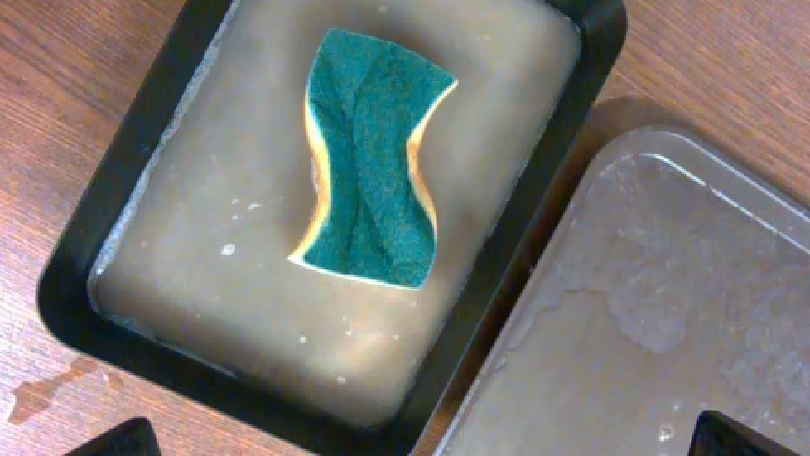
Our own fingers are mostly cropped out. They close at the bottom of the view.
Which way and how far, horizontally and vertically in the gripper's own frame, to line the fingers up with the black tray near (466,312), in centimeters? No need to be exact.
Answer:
right by 2 cm, down by 8 cm
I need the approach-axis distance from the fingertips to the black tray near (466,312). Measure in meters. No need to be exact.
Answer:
0.18 m
